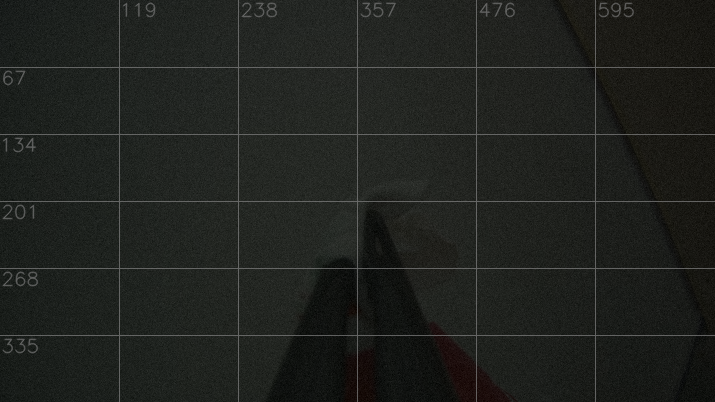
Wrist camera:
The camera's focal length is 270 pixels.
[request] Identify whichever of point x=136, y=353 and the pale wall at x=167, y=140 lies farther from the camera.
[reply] The pale wall at x=167, y=140.
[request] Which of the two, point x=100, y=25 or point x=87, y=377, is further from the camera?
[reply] Point x=100, y=25.
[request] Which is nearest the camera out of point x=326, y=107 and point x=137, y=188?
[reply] Point x=137, y=188.
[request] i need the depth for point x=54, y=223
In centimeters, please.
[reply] 34.9 centimeters.
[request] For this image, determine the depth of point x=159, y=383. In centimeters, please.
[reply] 35.2 centimeters.
